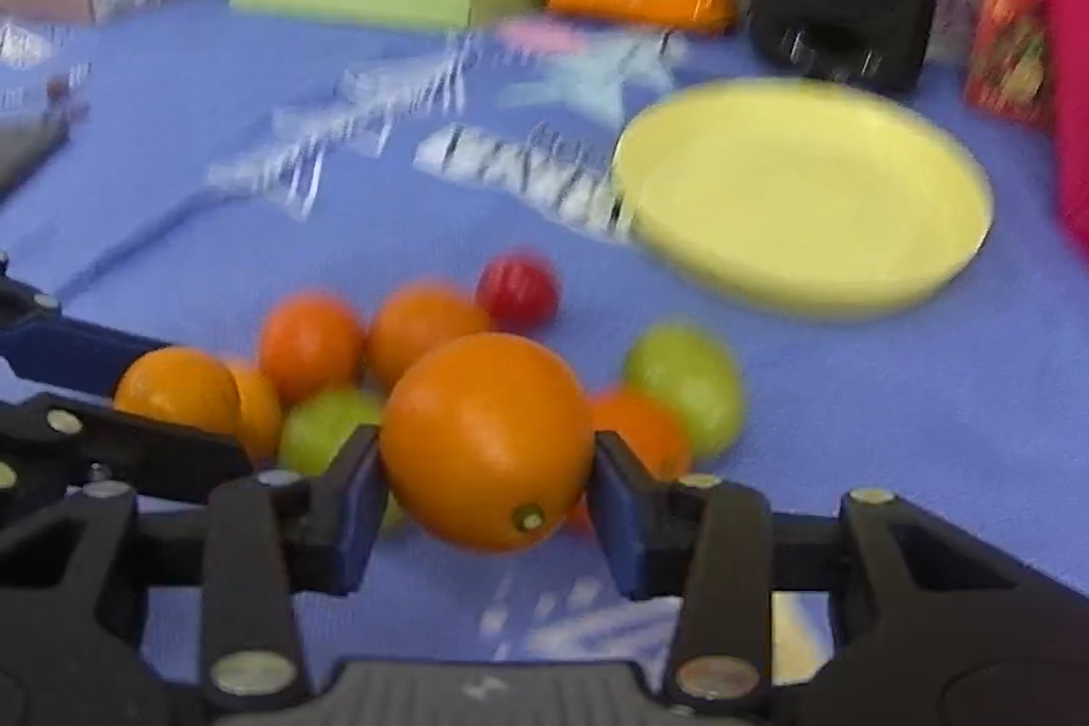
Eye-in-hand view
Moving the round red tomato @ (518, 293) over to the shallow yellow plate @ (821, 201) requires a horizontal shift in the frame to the right.
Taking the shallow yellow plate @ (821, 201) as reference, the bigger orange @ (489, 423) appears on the left side in the photo.
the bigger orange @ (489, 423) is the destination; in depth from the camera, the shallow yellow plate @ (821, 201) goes closer
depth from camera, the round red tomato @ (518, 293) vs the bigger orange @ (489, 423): farther
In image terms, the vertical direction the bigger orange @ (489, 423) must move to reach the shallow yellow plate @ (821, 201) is up.
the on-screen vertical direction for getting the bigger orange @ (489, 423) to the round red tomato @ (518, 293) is up
